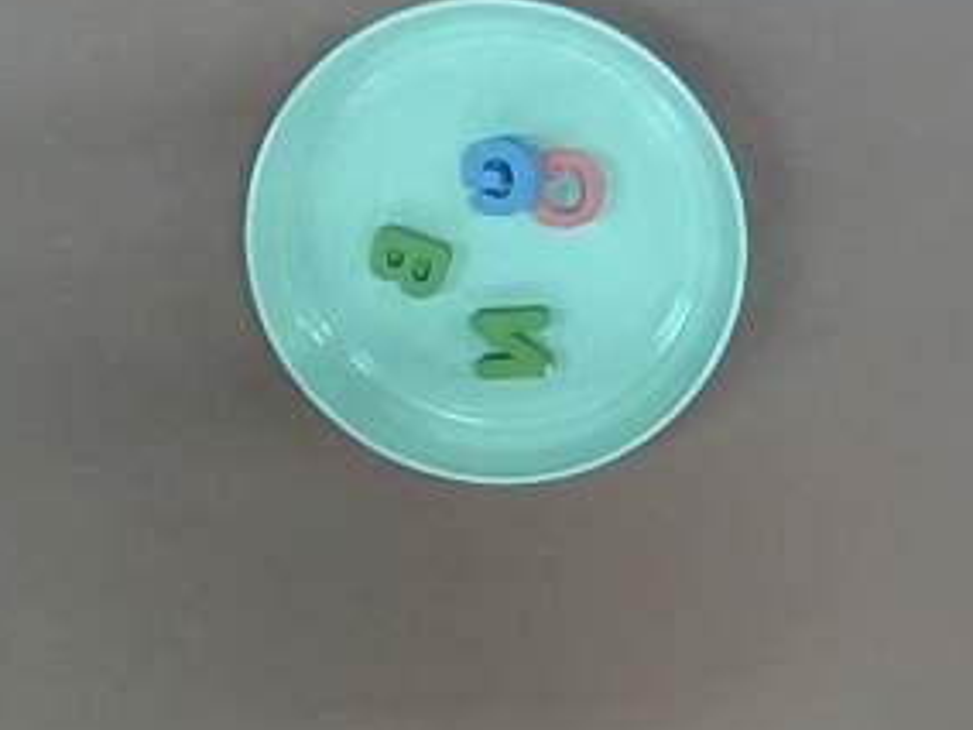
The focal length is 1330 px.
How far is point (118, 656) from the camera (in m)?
0.614
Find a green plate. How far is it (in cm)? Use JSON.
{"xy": [495, 207], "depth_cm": 53.2}
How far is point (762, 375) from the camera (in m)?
0.563
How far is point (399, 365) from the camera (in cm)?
55.9
